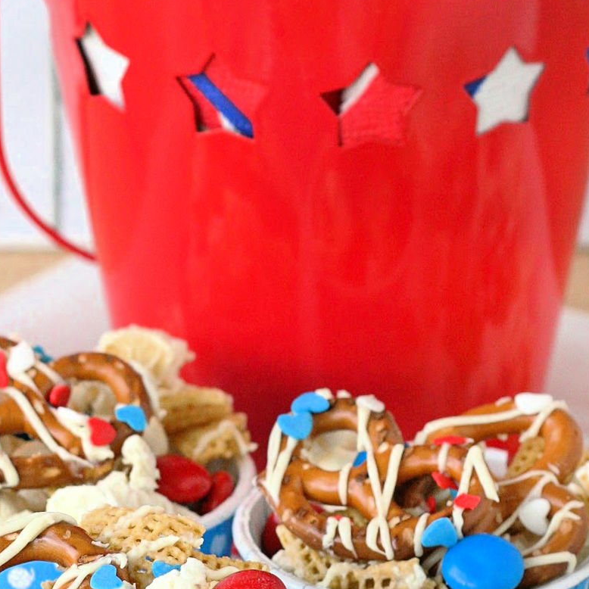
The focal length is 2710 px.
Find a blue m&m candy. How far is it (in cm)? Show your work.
Pixel: (482, 567)
Opposite edges: (441, 568), (524, 567)
Size in the image = √((524 − 441)² + (568 − 567)²) = 83 px
Physical size ≈ 1.4 cm
Distance = focal length × physical size ÷ size in the image = 2710 × 1.4 ÷ 83 = 45.7 cm
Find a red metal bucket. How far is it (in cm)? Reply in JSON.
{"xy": [330, 180], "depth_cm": 52.7}
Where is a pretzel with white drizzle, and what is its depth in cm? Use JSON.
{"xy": [28, 422], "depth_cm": 49.6}
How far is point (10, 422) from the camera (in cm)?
49.7
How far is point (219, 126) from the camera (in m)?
0.529
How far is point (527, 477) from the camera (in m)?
0.473
